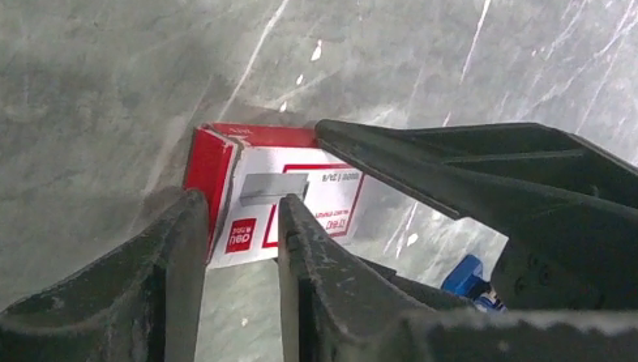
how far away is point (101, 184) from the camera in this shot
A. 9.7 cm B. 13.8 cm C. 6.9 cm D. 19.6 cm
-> B.
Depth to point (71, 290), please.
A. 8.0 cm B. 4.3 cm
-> A.
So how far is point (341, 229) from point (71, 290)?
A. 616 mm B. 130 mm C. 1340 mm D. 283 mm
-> B.
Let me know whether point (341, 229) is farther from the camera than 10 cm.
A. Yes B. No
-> A.
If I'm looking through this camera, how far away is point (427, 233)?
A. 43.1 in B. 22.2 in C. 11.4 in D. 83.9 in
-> C.
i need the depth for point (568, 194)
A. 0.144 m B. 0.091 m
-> A.
